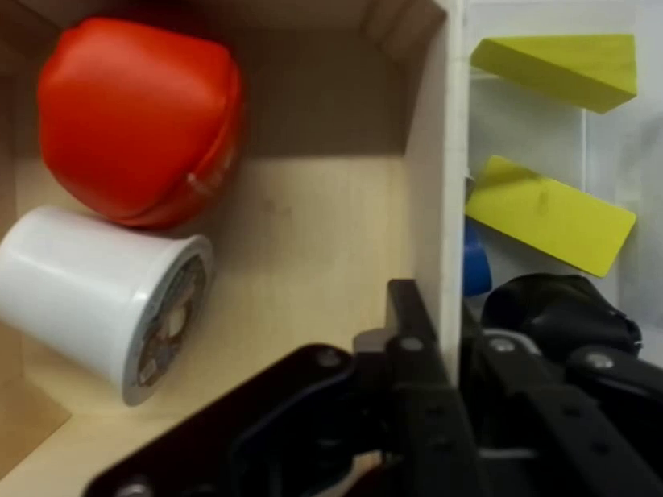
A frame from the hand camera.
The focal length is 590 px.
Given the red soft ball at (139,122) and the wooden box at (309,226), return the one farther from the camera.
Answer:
The wooden box
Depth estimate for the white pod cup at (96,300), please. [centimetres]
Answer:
Roughly 13.9 cm
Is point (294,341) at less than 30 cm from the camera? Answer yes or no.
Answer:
Yes
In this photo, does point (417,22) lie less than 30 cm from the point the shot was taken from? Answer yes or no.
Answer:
Yes
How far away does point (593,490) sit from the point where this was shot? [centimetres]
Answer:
Roughly 7.8 cm
